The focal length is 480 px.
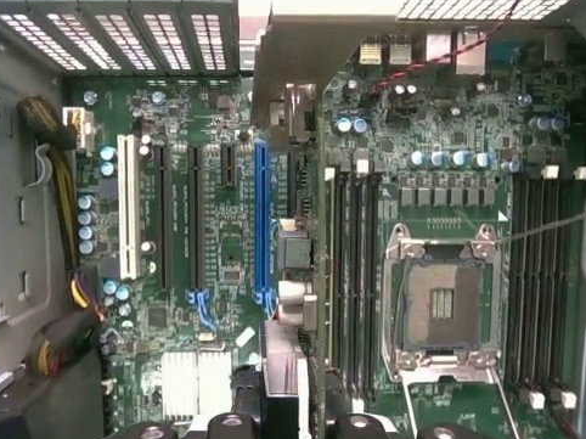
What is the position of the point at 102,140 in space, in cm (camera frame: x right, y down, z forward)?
(-11.7, -4.9, 29.0)

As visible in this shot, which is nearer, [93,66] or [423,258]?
[93,66]

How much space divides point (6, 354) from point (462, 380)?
26.0cm

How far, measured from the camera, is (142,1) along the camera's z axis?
18.9 centimetres

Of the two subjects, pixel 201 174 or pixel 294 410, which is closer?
pixel 294 410

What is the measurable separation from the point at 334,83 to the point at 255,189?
8.2cm

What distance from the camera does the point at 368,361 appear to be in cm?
30.8

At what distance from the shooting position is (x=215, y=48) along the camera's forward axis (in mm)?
247

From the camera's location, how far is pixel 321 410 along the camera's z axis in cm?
11.2

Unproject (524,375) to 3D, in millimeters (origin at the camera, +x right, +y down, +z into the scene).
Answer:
(150, 101, 315)

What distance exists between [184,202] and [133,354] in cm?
10.2

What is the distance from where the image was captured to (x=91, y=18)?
7.96 inches

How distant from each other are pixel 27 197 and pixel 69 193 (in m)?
0.04

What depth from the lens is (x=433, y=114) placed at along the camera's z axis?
0.31m

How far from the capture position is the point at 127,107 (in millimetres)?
291

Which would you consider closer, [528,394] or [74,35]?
[74,35]

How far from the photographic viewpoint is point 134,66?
10.80 inches
